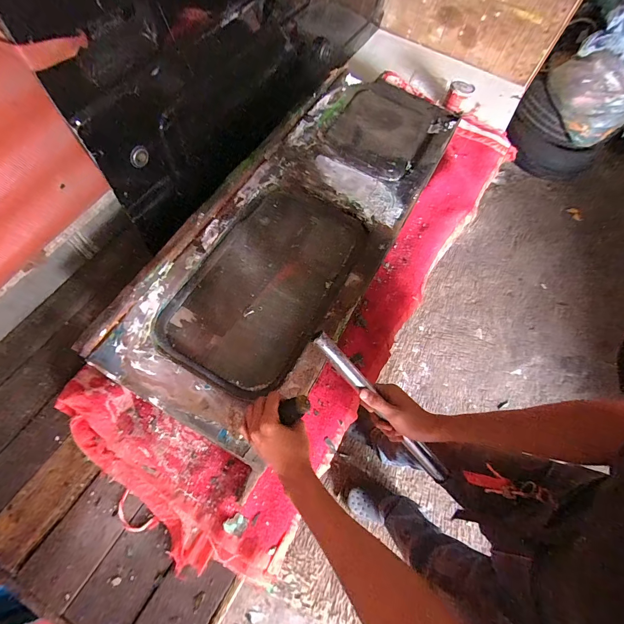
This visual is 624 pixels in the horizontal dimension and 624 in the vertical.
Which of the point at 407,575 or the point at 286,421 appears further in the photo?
the point at 286,421

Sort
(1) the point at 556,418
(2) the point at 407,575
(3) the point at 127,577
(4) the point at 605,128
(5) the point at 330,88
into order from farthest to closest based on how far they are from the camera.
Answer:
(4) the point at 605,128
(5) the point at 330,88
(3) the point at 127,577
(1) the point at 556,418
(2) the point at 407,575

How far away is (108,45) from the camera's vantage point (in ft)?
1.415

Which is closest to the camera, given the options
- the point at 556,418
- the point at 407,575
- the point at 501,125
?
the point at 407,575

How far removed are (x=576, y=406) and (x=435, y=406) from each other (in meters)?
0.921

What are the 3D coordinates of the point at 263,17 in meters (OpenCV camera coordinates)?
(-0.101, -0.612, 0.672)

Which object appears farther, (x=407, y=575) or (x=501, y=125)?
(x=501, y=125)

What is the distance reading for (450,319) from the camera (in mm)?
1463

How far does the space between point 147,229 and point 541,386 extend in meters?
1.548

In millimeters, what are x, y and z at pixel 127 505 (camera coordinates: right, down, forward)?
(-312, 326, 545)

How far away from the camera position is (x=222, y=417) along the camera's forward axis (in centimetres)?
53.5

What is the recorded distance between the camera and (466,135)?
938 millimetres

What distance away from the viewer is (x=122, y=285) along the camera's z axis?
29.95 inches

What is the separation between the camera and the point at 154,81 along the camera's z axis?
51.2 cm

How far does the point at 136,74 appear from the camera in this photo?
485mm

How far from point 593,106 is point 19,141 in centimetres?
198.2

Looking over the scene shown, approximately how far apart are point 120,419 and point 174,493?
159 mm

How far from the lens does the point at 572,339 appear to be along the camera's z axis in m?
1.470

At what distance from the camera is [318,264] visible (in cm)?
69.2

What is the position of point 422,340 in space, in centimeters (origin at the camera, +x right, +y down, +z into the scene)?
(48.5, 12.7, 142.3)

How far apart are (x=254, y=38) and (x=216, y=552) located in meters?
0.996

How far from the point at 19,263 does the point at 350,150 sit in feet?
2.367

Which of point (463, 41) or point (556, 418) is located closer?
point (556, 418)
